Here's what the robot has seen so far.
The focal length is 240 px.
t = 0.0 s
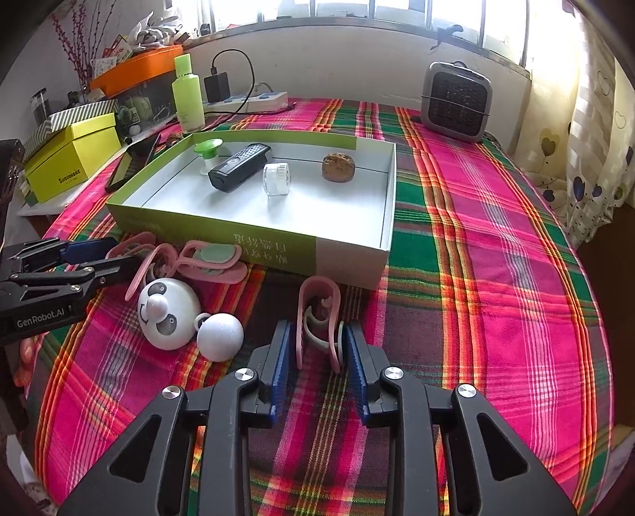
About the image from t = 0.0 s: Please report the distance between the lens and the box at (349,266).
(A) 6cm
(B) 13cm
B
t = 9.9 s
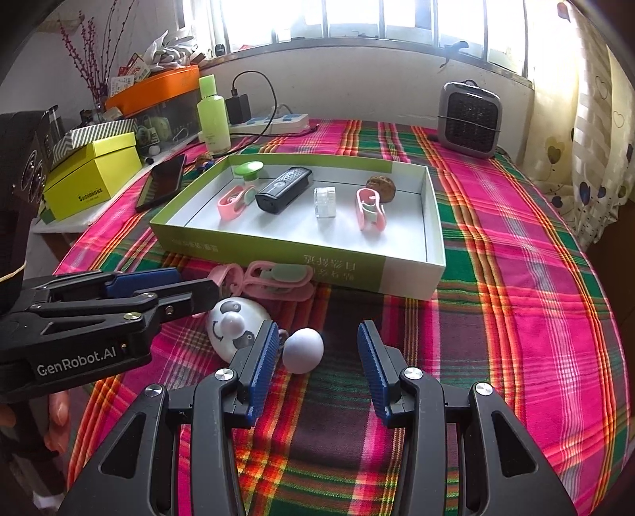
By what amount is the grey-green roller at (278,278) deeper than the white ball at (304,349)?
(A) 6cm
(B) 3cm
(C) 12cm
B
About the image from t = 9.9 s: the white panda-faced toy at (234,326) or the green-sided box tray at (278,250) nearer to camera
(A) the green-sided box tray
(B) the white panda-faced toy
B
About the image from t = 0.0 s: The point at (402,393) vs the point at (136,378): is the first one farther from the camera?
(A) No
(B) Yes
A
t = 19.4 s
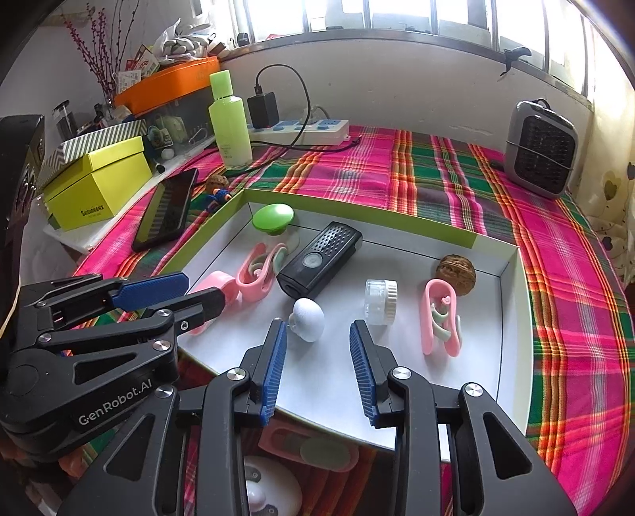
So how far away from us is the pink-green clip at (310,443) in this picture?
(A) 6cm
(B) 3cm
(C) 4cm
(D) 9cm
D
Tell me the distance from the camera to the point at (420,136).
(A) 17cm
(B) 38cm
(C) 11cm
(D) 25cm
B
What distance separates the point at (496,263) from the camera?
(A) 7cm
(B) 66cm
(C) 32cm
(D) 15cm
D
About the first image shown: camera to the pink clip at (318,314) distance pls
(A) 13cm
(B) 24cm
A
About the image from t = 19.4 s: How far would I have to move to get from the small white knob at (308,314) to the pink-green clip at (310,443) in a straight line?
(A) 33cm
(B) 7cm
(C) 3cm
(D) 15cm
B
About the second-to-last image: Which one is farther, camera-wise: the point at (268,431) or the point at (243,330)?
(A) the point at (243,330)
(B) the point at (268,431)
A
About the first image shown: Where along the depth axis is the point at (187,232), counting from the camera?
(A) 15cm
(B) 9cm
A
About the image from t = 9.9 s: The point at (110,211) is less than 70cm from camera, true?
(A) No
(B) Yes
B
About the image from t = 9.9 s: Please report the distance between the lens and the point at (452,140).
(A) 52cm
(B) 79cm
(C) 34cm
C
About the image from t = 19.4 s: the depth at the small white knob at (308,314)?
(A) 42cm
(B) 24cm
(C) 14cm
C
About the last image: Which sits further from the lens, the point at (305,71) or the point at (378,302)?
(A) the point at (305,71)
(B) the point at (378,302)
A
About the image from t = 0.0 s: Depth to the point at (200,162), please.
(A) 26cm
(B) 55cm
A
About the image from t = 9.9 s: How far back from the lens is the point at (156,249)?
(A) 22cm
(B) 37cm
A
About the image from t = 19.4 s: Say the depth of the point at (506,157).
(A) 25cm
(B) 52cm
A
